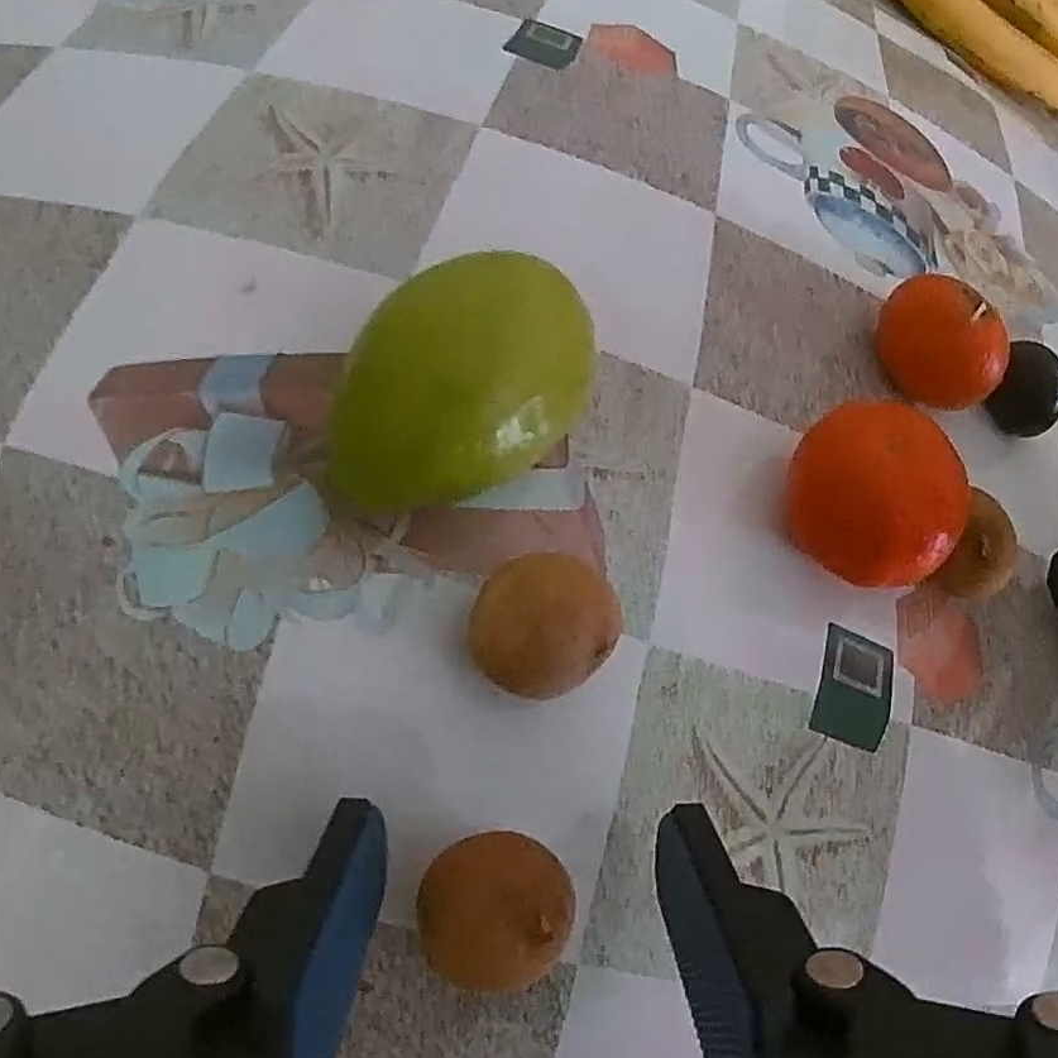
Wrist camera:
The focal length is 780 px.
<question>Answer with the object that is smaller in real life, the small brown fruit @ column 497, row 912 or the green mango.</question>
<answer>The small brown fruit</answer>
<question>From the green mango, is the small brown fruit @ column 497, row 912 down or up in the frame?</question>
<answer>Down</answer>
